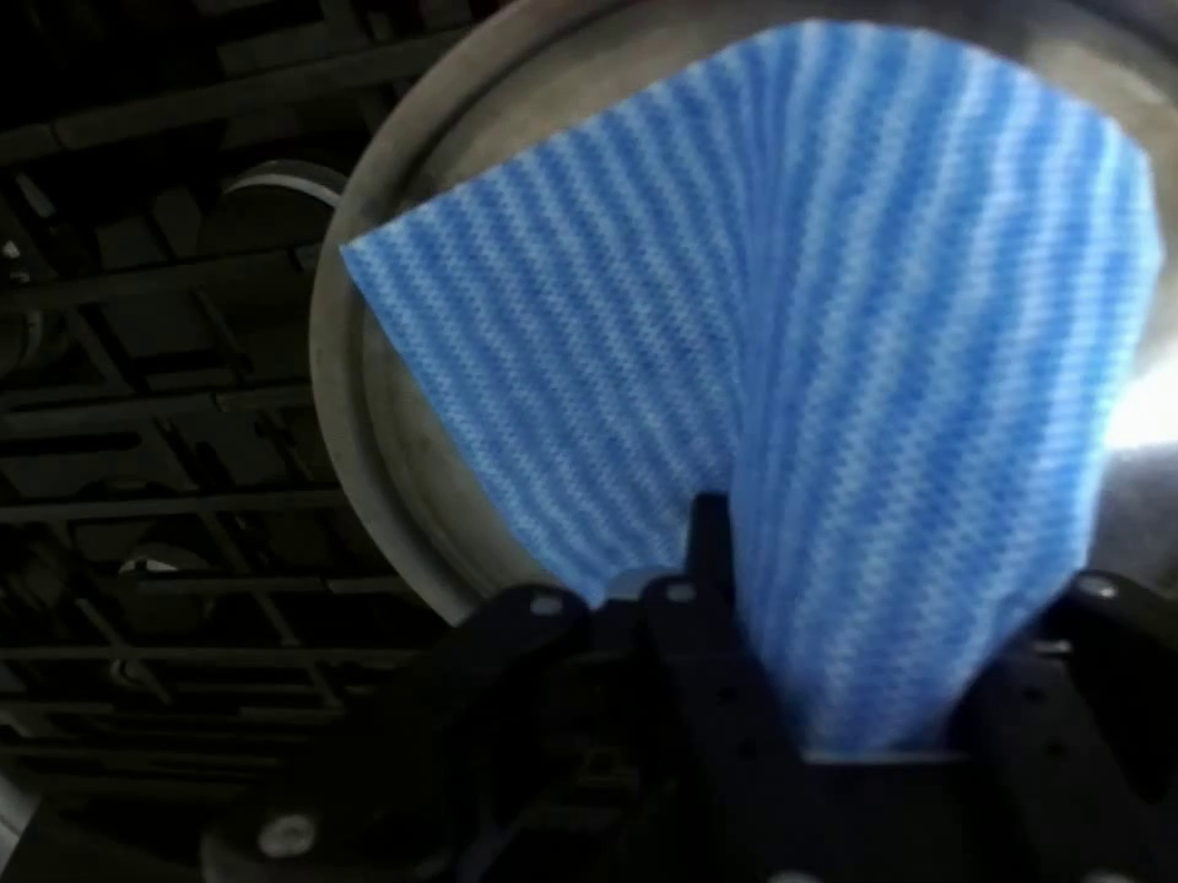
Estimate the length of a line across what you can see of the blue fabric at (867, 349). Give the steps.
Actual size ≈ 11.5 cm
Edge pixels: (535, 558), (1148, 174)
Size in the image = √((1148 − 535)² + (558 − 174)²) = 723 px
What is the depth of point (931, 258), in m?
0.12
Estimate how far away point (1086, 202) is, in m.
0.11
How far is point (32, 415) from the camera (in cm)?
38.5
